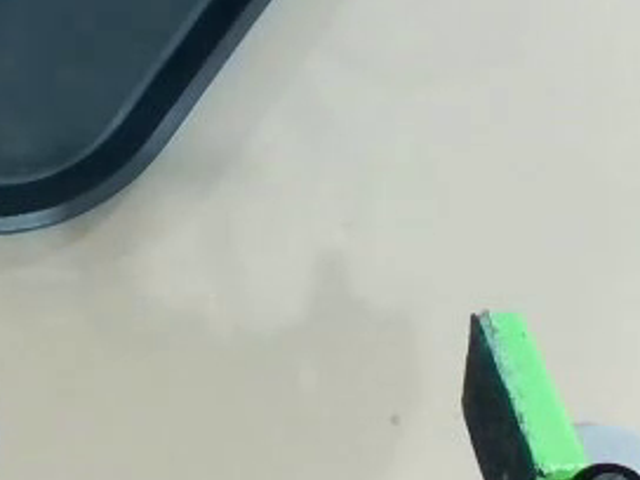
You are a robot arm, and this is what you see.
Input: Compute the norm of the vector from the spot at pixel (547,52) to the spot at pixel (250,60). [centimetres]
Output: Best guess: 10.0 centimetres.
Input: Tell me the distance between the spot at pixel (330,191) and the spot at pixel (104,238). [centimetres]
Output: Looks like 6.8 centimetres.
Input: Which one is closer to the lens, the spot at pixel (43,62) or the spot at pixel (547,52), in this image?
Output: the spot at pixel (43,62)
